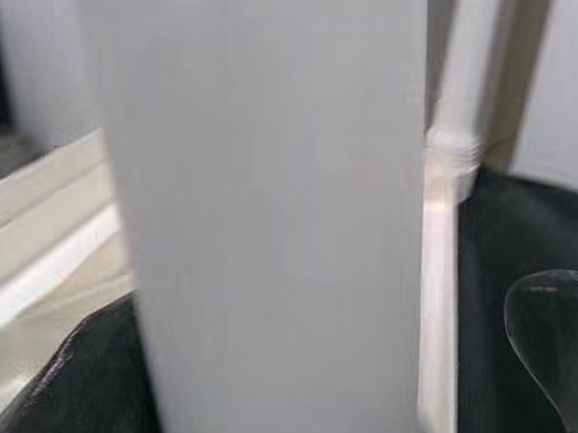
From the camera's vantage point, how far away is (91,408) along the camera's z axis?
0.062 m

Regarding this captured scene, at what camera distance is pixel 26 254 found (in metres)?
0.332

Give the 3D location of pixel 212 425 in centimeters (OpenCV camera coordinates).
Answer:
(-1.0, 2.8, 7.3)

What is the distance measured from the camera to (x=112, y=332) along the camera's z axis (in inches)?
2.82

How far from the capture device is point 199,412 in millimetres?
71

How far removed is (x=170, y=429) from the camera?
69mm

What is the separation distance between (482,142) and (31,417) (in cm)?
53.9

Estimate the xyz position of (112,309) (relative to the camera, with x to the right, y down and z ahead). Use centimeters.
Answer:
(-2.5, 1.3, 7.8)

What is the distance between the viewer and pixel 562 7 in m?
0.463

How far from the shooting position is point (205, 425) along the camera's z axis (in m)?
0.072

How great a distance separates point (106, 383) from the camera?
2.57 inches

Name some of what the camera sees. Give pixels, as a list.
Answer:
- leg (272,269)
